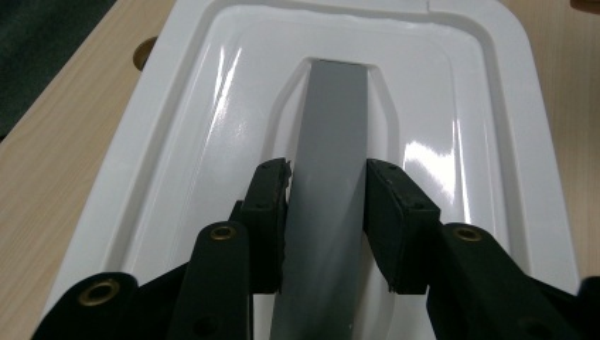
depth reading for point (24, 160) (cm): 27
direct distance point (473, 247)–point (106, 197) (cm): 11
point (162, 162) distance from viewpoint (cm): 12
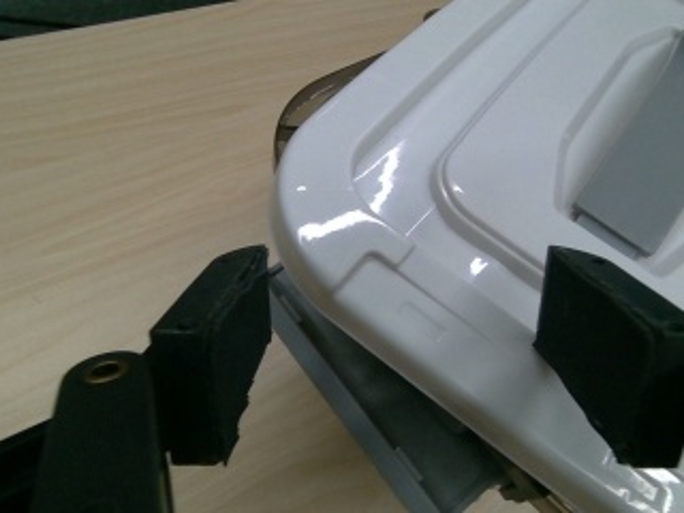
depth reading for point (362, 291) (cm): 10
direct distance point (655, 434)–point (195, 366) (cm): 7
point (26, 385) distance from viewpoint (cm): 22
